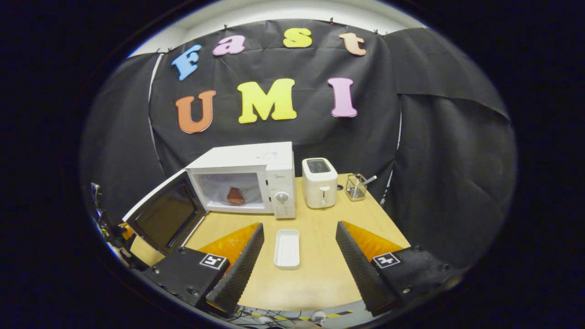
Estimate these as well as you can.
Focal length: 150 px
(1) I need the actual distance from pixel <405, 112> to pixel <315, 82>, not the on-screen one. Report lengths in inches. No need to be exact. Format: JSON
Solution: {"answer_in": 25}
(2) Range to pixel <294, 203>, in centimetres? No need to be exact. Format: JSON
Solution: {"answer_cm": 49}
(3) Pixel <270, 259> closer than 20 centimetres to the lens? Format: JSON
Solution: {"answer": false}
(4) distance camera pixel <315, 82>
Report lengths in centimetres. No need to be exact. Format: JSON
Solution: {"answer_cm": 74}
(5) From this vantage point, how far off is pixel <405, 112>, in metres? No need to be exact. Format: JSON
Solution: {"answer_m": 0.69}
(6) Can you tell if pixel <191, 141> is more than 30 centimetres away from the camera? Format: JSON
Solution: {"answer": true}
